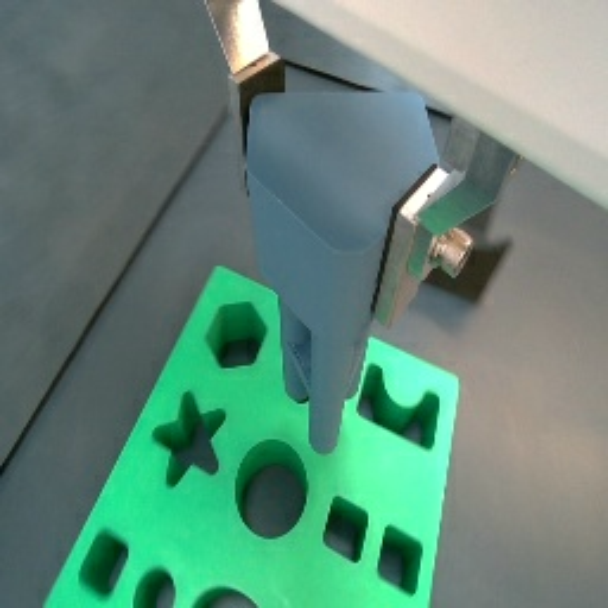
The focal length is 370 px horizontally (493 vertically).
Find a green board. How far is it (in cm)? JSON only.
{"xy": [172, 516], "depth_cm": 25.9}
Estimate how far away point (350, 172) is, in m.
0.128
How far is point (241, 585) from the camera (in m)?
0.243
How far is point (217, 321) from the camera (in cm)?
33.8
